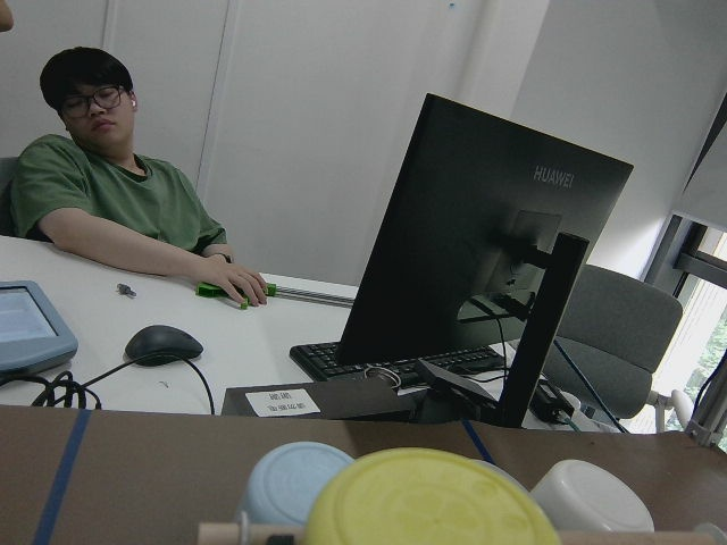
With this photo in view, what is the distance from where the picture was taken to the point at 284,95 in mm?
2243

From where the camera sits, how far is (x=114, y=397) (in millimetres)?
662

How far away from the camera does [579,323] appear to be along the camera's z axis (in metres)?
1.68

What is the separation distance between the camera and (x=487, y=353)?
106.3 cm

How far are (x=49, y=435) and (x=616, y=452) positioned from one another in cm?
61.9

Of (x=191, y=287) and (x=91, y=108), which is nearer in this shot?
(x=191, y=287)

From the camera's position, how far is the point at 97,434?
450mm

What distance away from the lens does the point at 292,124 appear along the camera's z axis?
7.530ft

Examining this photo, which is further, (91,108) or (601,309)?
(601,309)

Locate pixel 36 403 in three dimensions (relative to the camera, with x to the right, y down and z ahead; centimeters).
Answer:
(-31.8, 12.9, 50.7)

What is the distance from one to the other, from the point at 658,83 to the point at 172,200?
1.80 metres

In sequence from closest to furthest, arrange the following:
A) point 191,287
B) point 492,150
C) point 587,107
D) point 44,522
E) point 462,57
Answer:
1. point 44,522
2. point 492,150
3. point 191,287
4. point 587,107
5. point 462,57

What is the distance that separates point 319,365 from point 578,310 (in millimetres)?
1131

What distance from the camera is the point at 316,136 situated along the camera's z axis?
234.8 cm

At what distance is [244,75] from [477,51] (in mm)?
944

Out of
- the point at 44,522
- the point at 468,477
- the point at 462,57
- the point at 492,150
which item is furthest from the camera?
the point at 462,57

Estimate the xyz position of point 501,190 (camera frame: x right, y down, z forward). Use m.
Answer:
(0.165, -0.098, 0.636)

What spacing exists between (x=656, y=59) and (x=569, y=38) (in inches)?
15.72

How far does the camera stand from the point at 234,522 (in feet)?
0.62

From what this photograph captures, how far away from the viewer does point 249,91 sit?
2.19 m

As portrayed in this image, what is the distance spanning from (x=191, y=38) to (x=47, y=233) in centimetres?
133.1

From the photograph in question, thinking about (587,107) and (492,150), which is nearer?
(492,150)

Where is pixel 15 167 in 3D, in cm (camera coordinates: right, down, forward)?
(-80.6, -23.8, 120.7)
